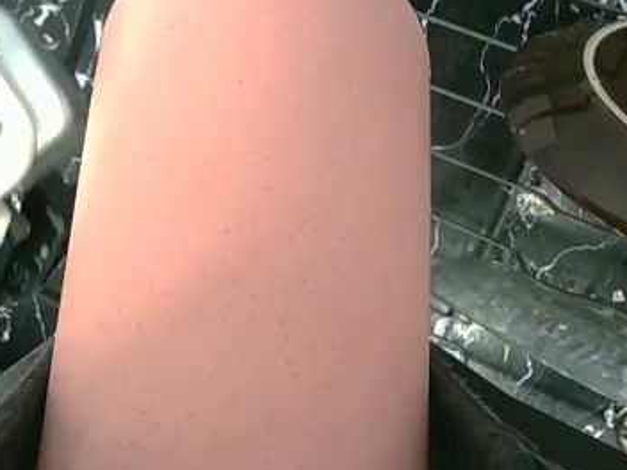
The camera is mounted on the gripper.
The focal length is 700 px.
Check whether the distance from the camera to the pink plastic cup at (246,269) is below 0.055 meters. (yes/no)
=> no
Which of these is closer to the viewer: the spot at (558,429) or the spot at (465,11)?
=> spot at (558,429)
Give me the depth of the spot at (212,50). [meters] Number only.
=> 0.128
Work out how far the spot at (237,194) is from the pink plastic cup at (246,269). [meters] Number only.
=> 0.013
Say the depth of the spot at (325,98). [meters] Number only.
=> 0.126
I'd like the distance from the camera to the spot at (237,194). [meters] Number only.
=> 0.112
